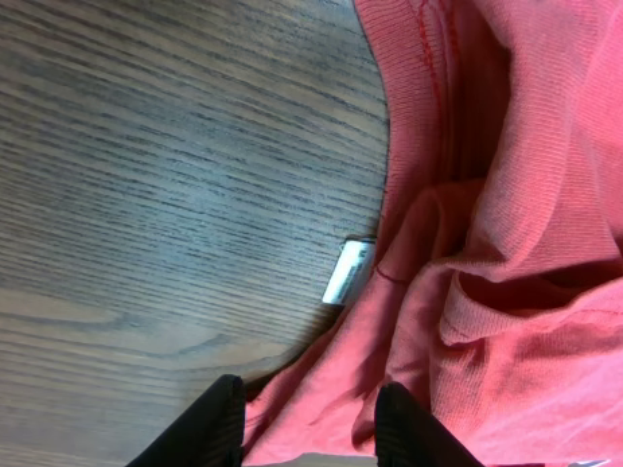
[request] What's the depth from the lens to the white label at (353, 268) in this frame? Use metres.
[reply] Roughly 0.16 meters
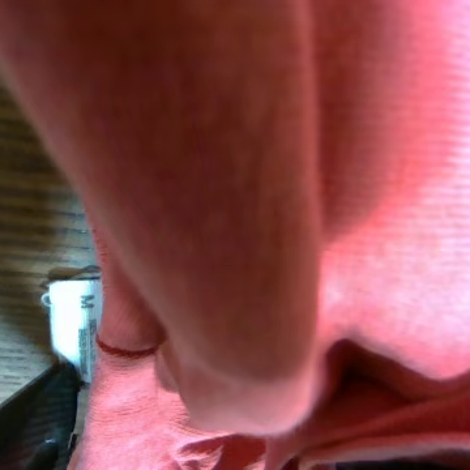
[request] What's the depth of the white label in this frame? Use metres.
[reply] Roughly 0.08 meters
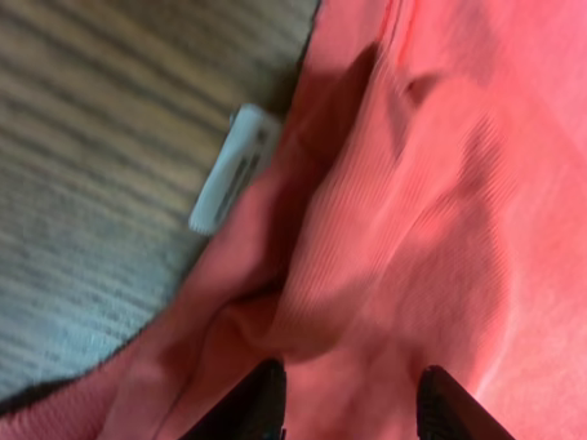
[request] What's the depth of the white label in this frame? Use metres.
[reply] Roughly 0.10 meters
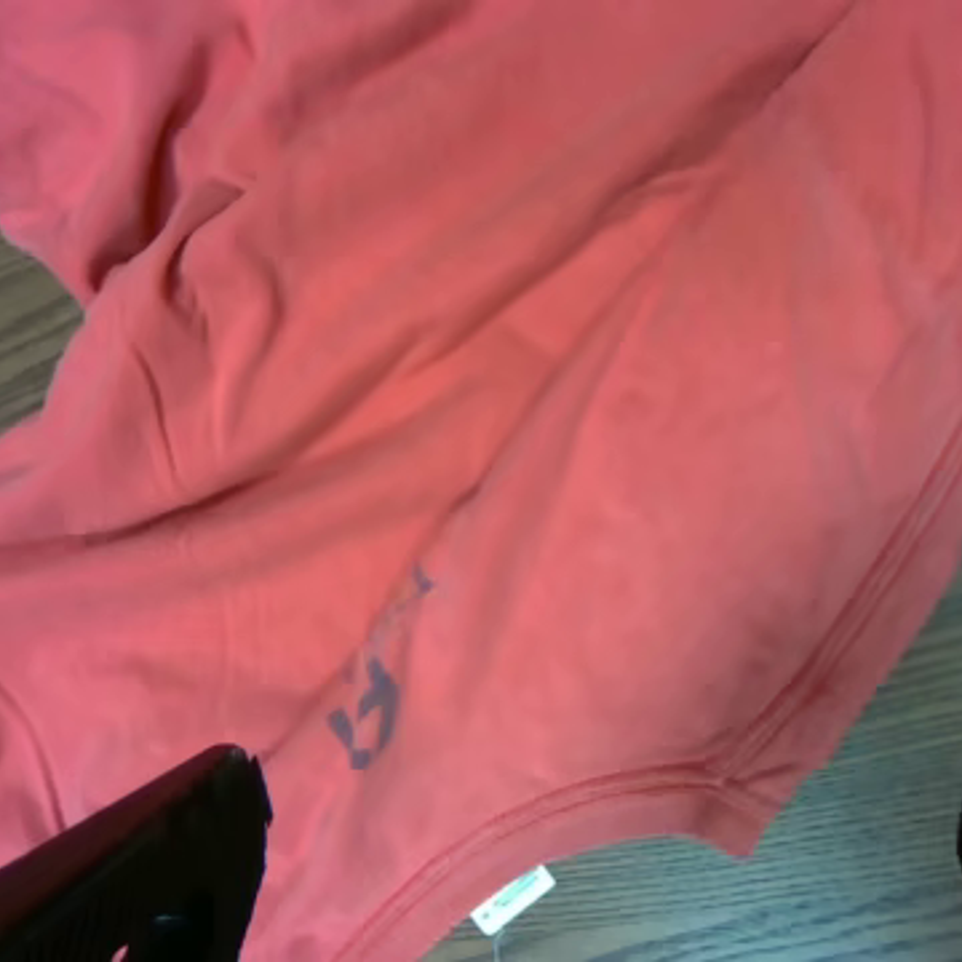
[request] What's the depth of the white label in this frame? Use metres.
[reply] Roughly 0.30 meters
